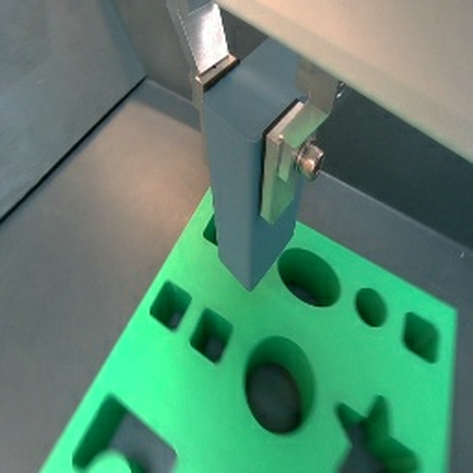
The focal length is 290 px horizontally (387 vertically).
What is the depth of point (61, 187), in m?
0.35
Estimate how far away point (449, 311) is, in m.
0.23
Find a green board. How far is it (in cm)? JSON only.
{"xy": [337, 344], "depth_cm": 22.1}
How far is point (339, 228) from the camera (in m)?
0.33
